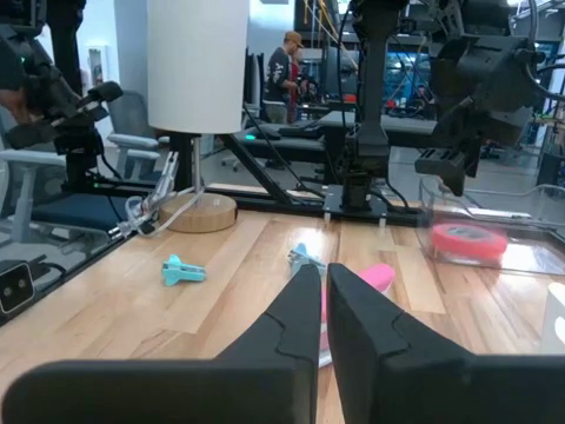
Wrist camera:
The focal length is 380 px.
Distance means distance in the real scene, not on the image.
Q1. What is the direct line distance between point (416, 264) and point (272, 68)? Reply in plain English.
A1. I get 192.9 inches.

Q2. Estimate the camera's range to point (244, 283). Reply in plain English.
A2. Point (244, 283) sits about 19.7 inches away.

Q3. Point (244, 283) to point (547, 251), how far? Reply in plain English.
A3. roughly 17.9 inches

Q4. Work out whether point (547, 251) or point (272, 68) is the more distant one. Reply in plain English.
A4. Point (272, 68) is deeper.

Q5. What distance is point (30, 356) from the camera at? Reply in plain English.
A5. Roughly 13.8 inches.

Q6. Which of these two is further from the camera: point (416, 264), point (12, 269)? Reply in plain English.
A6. My answer is point (416, 264).

